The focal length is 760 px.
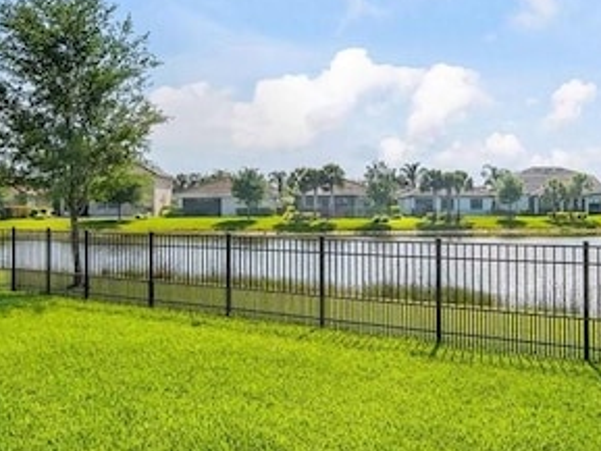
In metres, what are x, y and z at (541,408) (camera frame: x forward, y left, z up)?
(6.56, -2.12, -1.60)

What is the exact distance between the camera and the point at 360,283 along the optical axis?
13.8 metres

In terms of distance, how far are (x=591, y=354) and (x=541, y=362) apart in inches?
30.5

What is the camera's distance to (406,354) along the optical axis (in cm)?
928

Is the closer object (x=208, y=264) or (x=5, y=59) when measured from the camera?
(x=208, y=264)

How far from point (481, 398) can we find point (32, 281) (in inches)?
540

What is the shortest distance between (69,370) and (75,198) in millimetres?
11871

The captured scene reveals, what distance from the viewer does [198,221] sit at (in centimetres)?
6843

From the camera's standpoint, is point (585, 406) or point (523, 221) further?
point (523, 221)

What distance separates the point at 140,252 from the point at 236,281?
4296mm

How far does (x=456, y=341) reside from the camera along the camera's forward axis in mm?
9991

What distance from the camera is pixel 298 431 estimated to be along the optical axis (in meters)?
6.09

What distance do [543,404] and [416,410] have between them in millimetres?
1161

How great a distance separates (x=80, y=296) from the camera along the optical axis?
53.8 feet

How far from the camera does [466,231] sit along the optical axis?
52.2 meters

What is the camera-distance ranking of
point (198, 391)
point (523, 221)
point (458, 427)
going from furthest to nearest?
point (523, 221) → point (198, 391) → point (458, 427)

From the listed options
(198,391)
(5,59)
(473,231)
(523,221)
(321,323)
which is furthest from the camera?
(523,221)

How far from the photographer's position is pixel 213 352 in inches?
374

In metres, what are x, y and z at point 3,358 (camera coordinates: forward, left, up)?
(9.40, 3.37, -1.51)

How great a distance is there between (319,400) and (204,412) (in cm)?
103

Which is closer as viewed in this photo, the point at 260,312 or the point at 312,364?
the point at 312,364

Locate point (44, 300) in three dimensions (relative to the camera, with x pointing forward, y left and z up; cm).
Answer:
(1557, 485, -141)

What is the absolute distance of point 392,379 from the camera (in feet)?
25.9
